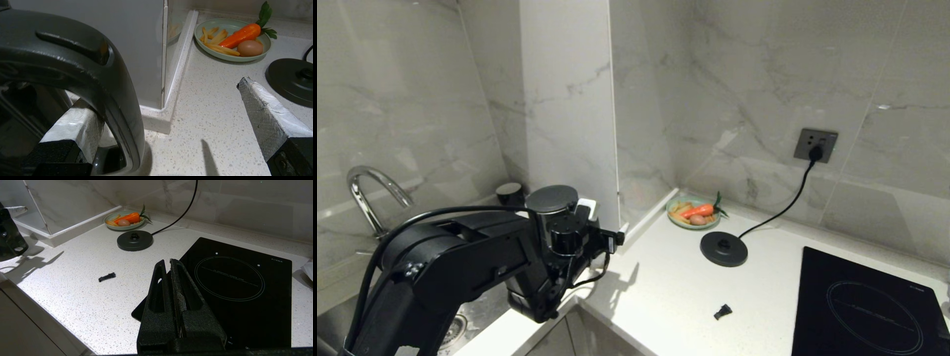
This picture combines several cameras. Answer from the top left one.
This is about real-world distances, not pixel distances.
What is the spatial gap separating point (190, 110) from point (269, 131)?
23.4 cm

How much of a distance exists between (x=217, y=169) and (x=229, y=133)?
68 mm

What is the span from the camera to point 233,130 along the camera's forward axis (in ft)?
0.933

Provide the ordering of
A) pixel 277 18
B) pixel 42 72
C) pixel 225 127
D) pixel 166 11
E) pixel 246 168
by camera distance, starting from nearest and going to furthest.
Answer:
pixel 42 72 < pixel 166 11 < pixel 246 168 < pixel 225 127 < pixel 277 18

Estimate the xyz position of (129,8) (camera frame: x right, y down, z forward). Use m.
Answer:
(-0.025, -0.076, 0.164)

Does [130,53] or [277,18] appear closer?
[130,53]

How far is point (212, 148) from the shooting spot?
263 millimetres

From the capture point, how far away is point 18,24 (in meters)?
0.067

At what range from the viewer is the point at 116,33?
0.189 meters

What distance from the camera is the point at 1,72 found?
0.222ft

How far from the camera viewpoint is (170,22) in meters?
0.184

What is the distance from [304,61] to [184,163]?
0.377m

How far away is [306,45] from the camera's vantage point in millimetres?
462

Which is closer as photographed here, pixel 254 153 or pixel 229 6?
pixel 254 153

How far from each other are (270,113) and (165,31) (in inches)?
4.87

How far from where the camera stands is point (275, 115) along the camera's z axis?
0.259ft

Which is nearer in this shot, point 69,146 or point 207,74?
point 69,146

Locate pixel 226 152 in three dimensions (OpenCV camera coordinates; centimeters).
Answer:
(10.9, 10.1, 25.8)

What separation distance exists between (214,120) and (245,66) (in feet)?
0.613

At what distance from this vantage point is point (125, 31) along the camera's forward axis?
18.3cm

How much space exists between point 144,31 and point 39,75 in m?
0.127

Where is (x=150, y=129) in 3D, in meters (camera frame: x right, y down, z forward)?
(-0.009, 0.070, 0.285)

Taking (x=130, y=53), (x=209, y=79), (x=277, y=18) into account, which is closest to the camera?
(x=130, y=53)
